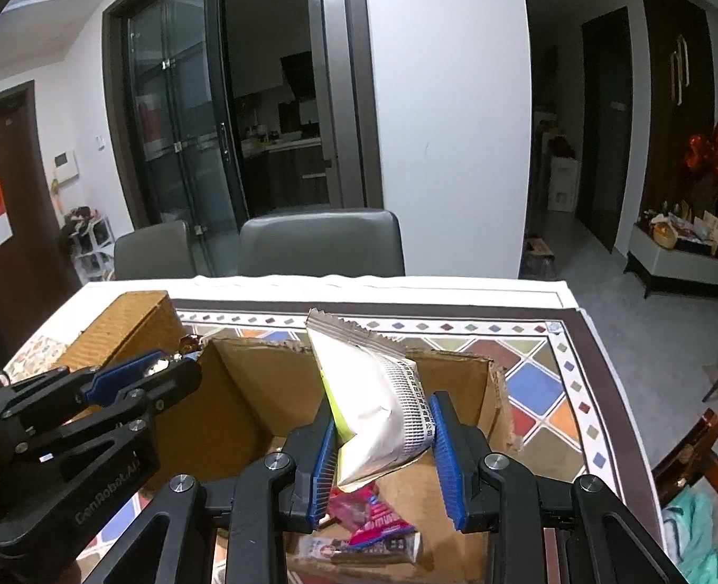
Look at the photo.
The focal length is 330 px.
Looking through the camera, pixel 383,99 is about 107.0 centimetres away.
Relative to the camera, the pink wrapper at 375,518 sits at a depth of 21.8 centimetres.
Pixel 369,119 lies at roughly 112.5 centimetres from the camera.
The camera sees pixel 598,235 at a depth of 230.1 centimetres.
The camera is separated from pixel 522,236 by 122.5 centimetres.
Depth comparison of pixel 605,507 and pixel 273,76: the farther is pixel 273,76.
